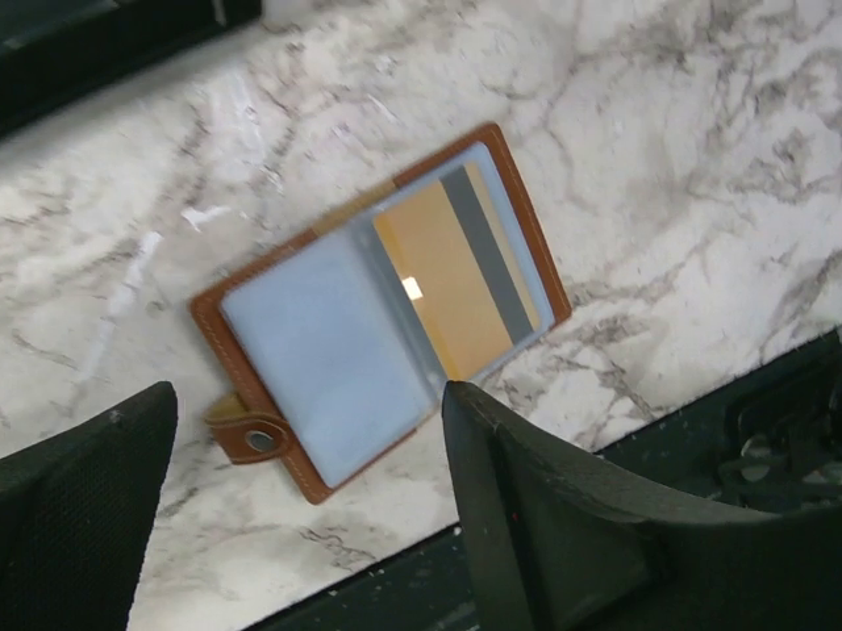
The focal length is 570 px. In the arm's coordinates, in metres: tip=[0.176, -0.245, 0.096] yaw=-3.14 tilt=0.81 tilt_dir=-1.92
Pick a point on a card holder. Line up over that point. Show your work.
Card holder: pixel (300, 347)
Where the gripper would land: (250, 349)
Gap right in the image ≈ 0.021 m
Gap up in the image ≈ -0.001 m
Image right, in the arm's axes = (cos(yaw), sin(yaw)) = (cos(-3.14), sin(-3.14)) = (-1.000, -0.002)
Image up, in the arm's axes = (-sin(yaw), cos(yaw)) = (0.002, -1.000)
Move = gap right · image right + gap up · image up = 0.021 · (-1.000, -0.002) + (-0.001) · (0.002, -1.000) = (-0.021, 0.001) m
Target = tip + move = (0.176, -0.245) + (-0.021, 0.001) = (0.155, -0.244) m
Distance to move = √((-0.021)² + 0.001²) = 0.021 m
Lined up already (within 0.02 m)? 0.021 ≥ 0.02, so no
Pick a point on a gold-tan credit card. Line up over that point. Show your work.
Gold-tan credit card: pixel (447, 293)
Where the gripper would land: (250, 349)
Gap right in the image ≈ 0.088 m
Gap up in the image ≈ 0.018 m
Image right, in the arm's axes = (cos(yaw), sin(yaw)) = (cos(-3.14), sin(-3.14)) = (-1.000, -0.002)
Image up, in the arm's axes = (-sin(yaw), cos(yaw)) = (0.002, -1.000)
Move = gap right · image right + gap up · image up = 0.088 · (-1.000, -0.002) + 0.018 · (0.002, -1.000) = (-0.088, -0.018) m
Target = tip + move = (0.176, -0.245) + (-0.088, -0.018) = (0.088, -0.263) m
Distance to move = √((-0.088)² + (-0.018)²) = 0.090 m
Lined up already (within 0.02 m)? 0.090 ≥ 0.02, so no
